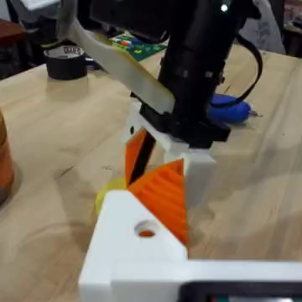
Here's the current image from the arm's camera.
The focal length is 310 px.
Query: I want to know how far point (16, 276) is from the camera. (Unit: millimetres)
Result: 311 mm
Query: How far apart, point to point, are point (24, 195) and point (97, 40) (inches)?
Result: 9.9 in
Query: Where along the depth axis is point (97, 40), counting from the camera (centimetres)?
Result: 22.8 cm
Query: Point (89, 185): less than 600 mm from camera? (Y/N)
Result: Y
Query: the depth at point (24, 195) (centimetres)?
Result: 40.3 cm
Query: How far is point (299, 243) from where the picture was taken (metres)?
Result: 0.337 m
